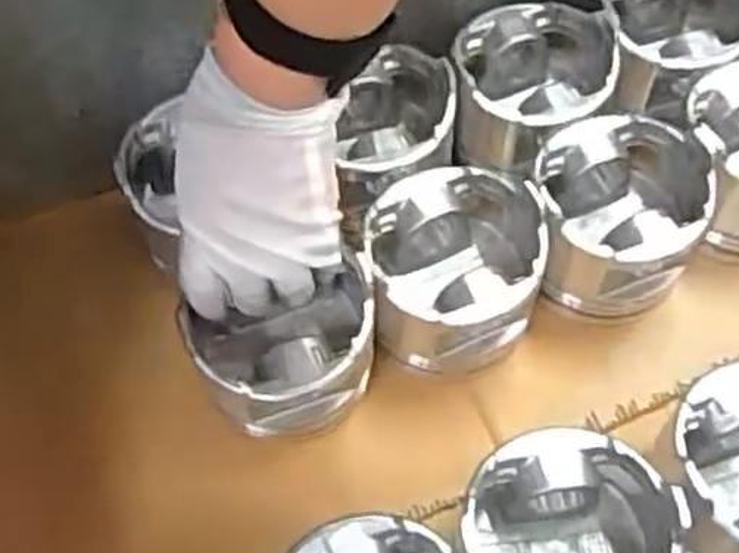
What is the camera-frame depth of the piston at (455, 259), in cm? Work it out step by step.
Opposite edges: (455, 166), (455, 375)
True size parallel to the image plane: about 12.0 cm
Apparent size = 375 - 166 = 209 px
Focal length: about 960 px
Distance from the camera = focal length * true size / apparent size = 960 * 12.0 / 209 = 55.1 cm
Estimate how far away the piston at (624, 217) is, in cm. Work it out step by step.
Opposite edges: (620, 114), (620, 320)
True size parallel to the image plane: about 12.3 cm
Apparent size = 320 - 114 = 206 px
Distance from the camera = focal length * true size / apparent size = 960 * 12.3 / 206 = 57.3 cm
